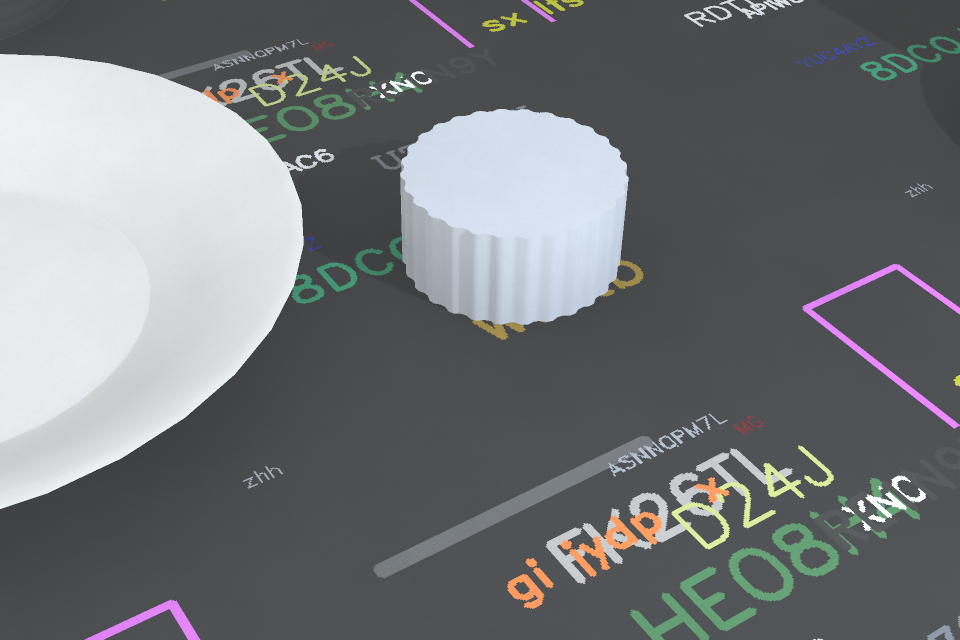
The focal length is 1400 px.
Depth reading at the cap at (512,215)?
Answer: 34.5 centimetres.
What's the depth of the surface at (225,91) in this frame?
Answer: 43.8 centimetres.
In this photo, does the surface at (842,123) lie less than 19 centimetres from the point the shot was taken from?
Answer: No.
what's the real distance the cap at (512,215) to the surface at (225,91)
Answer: 13.6 centimetres.
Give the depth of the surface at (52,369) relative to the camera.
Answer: 33.4 centimetres.
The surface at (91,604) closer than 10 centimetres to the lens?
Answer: No.
